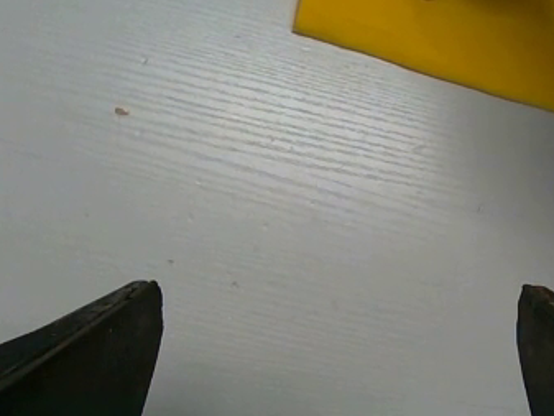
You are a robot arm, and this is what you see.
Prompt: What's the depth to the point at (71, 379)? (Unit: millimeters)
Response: Roughly 108 millimetres

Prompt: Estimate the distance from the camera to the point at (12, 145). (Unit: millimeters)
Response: Roughly 335 millimetres

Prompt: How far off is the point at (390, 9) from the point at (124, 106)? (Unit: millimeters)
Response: Roughly 152 millimetres

